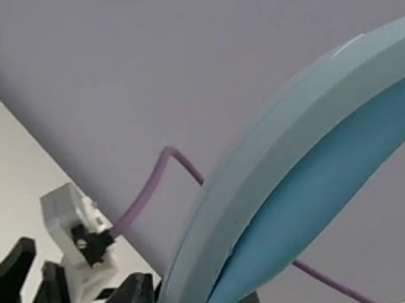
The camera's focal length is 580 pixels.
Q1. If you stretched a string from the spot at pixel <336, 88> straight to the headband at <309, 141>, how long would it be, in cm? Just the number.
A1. 1.1

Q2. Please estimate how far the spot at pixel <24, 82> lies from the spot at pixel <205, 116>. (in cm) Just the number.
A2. 27.4

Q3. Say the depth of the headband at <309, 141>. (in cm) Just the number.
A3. 10.6

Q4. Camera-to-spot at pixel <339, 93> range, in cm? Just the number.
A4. 10.6

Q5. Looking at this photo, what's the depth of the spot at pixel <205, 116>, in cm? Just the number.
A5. 82.1

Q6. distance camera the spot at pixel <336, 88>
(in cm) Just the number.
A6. 10.6

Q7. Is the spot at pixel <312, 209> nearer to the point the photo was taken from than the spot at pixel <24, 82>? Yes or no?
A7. yes

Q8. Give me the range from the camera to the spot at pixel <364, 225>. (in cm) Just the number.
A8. 78.2

